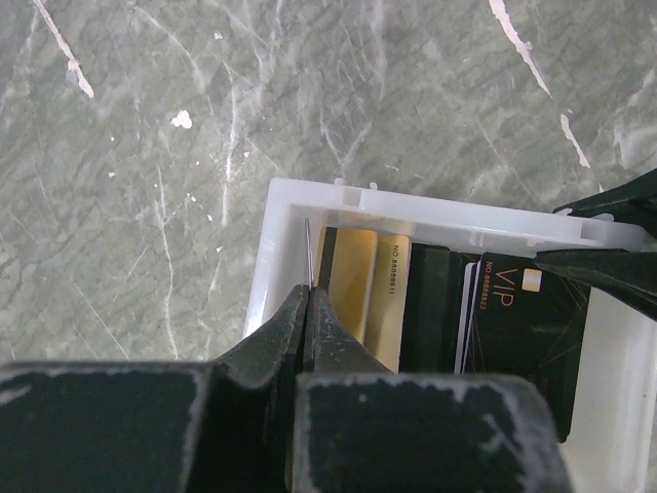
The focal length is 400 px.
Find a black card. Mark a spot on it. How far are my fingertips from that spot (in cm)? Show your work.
Where the fingertips would meet: at (330, 300), depth: about 14.9 cm
Black card: at (530, 310), depth: about 20.0 cm
Ahead = object depth - fingertip depth = 20.0 - 14.9 = 5.1 cm
Right of the fingertips: about 10.0 cm
Down from the fingertips: about 1.2 cm
Total distance = sqrt(ahead^2 + right^2 + down^2) = sqrt(5.1^2 + 10.0^2 + 1.2^2) = 11.3 cm
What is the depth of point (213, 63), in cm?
23.8
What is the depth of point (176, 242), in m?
0.26
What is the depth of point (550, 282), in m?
0.20
